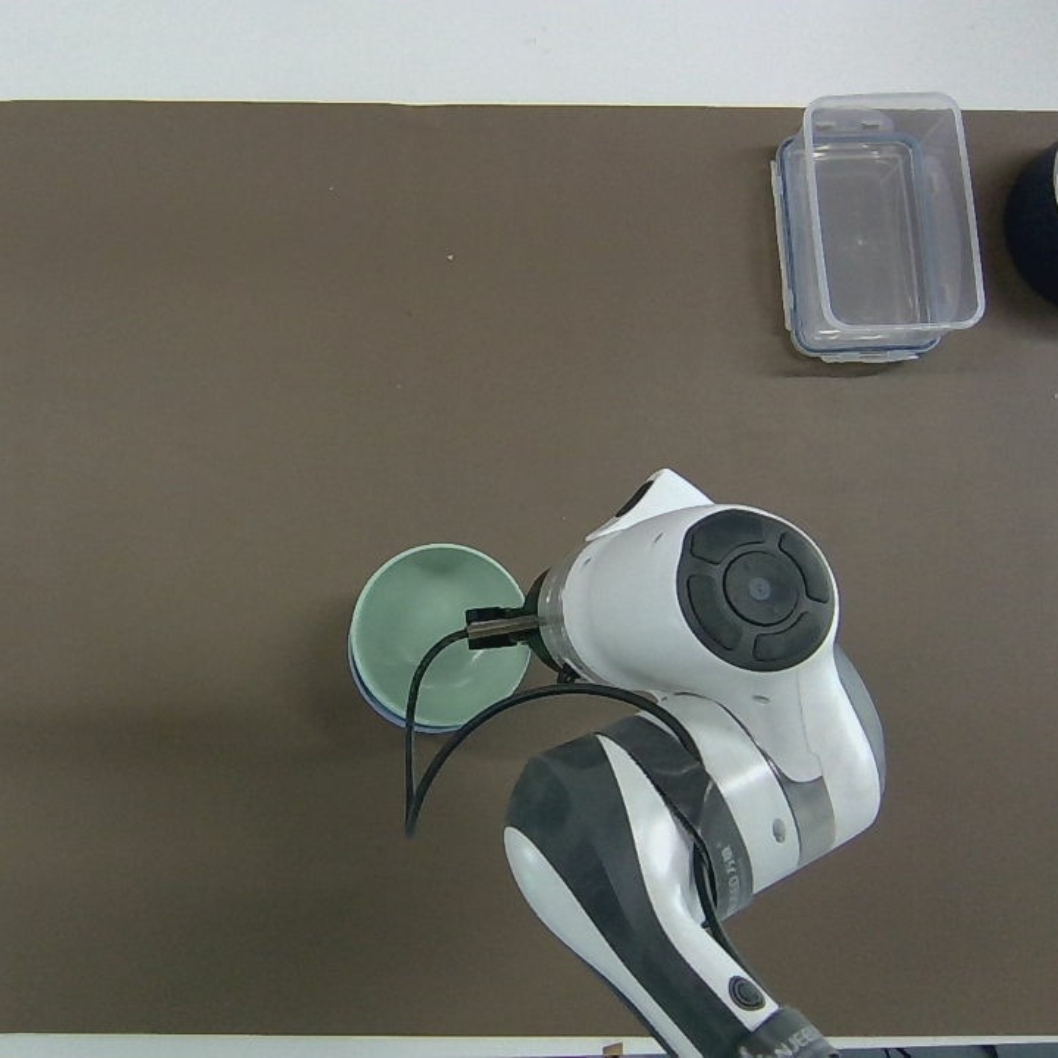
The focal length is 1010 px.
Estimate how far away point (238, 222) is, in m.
0.889
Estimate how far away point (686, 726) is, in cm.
45.5
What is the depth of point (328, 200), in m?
0.890
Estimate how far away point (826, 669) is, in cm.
42.7
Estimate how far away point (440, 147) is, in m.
0.894
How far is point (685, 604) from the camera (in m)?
0.419
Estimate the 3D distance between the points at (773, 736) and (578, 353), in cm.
50.1
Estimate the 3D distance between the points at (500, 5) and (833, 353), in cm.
43.2
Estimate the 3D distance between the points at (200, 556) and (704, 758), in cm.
51.8
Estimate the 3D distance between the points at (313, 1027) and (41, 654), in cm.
37.8
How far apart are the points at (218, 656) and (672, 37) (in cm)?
68.5
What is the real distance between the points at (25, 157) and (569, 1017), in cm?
86.7
